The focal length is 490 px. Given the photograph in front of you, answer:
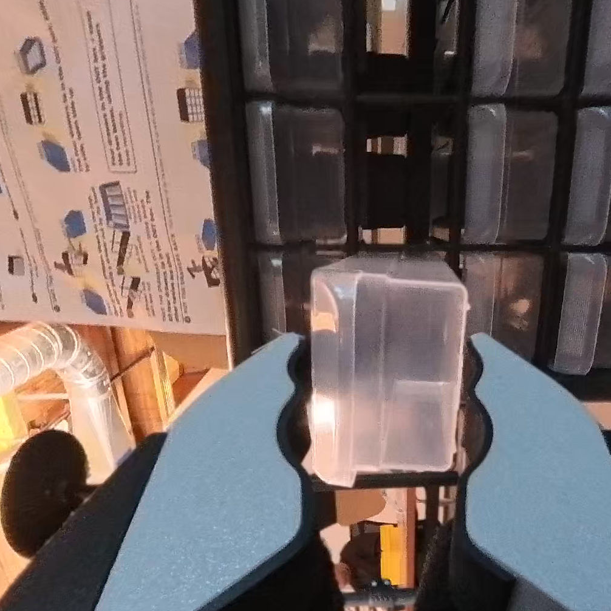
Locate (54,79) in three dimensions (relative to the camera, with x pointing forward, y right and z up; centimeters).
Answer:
(47.9, -19.7, 17.7)

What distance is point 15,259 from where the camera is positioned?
1.826ft

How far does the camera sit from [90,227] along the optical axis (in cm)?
50.9

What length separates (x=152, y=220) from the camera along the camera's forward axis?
1.575 feet

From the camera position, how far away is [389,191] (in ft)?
0.764

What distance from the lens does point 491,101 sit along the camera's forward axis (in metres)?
0.209

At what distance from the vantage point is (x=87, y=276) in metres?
0.526

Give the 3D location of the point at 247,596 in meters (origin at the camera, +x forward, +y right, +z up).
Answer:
(0.062, -0.007, -0.039)

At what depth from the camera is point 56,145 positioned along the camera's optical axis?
0.497 meters

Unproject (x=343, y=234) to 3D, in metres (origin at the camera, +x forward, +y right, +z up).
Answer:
(0.229, 0.020, 0.030)

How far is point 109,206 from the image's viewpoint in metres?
0.493

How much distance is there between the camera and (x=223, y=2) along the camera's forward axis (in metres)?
0.209
